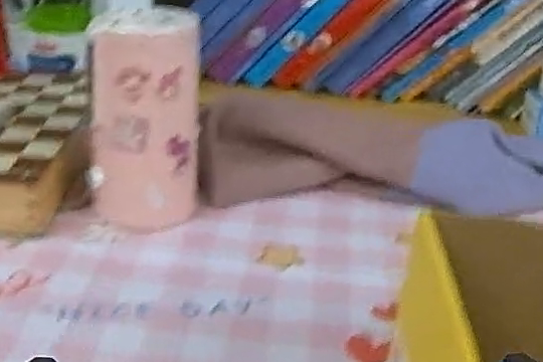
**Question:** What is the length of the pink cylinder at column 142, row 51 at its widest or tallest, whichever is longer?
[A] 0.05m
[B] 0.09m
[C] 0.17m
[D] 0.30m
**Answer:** C

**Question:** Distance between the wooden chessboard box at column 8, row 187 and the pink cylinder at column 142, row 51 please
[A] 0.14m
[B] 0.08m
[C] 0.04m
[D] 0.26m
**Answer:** A

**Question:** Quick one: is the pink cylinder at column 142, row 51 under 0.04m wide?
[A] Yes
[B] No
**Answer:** B

